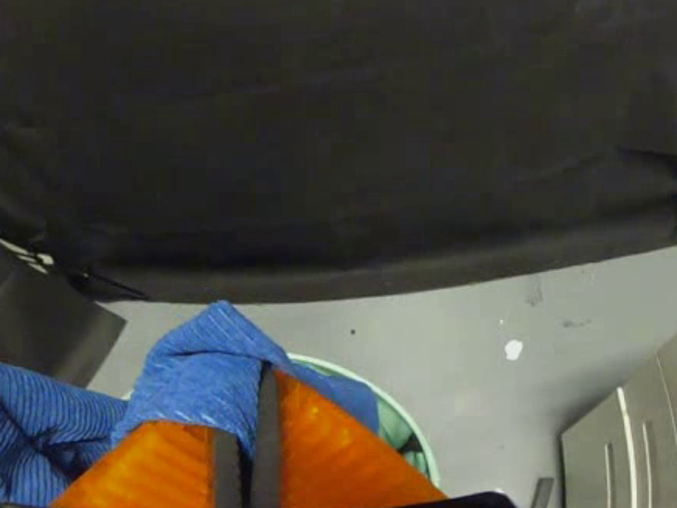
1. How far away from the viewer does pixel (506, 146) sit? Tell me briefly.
From the viewpoint of this photo, pixel (506, 146) is 35.2 in away.
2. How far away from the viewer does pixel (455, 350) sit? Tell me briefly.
From the viewpoint of this photo, pixel (455, 350) is 44.4 in away.
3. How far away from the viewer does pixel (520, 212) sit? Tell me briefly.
From the viewpoint of this photo, pixel (520, 212) is 42.2 in away.
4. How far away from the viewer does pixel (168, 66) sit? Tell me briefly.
From the viewpoint of this photo, pixel (168, 66) is 26.6 in away.
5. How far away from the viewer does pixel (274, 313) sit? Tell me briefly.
From the viewpoint of this photo, pixel (274, 313) is 51.7 in away.
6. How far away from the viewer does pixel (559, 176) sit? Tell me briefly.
From the viewpoint of this photo, pixel (559, 176) is 38.7 in away.
